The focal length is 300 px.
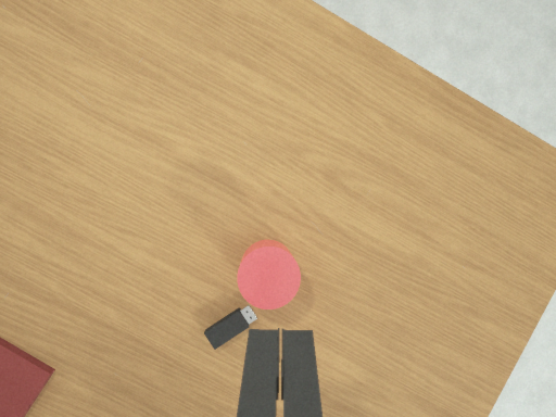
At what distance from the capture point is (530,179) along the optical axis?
0.286m

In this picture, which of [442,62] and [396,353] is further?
[442,62]

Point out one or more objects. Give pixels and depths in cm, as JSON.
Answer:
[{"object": "cylinder", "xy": [268, 275], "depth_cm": 22.7}, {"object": "plug", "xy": [230, 326], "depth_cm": 26.1}]

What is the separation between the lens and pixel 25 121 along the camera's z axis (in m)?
0.258

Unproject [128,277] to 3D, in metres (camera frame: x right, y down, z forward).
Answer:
(-0.131, 0.060, 0.265)

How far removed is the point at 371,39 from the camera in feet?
0.903

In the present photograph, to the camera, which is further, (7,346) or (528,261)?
(528,261)

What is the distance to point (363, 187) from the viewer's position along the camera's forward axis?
0.906 feet

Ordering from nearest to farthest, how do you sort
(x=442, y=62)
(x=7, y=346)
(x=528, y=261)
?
(x=7, y=346)
(x=528, y=261)
(x=442, y=62)

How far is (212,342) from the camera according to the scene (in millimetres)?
260

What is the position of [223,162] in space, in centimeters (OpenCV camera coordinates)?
(-4.9, -4.1, 26.9)

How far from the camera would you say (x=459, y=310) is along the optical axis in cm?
28.3

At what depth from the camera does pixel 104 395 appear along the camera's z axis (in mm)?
265

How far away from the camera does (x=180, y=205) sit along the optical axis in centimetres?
26.7

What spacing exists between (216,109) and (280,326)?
202 millimetres

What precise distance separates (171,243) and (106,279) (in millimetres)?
63

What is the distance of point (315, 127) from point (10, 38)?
10.66 inches

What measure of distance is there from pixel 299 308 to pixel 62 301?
0.676ft
